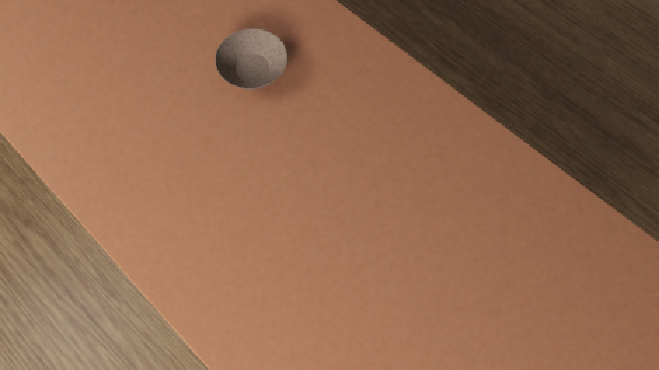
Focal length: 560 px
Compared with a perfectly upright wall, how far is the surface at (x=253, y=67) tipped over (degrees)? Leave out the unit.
90
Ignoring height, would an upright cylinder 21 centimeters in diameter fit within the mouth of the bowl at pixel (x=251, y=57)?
no
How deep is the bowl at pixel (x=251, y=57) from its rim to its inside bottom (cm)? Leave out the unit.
3
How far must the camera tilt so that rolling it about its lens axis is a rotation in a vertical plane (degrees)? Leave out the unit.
68
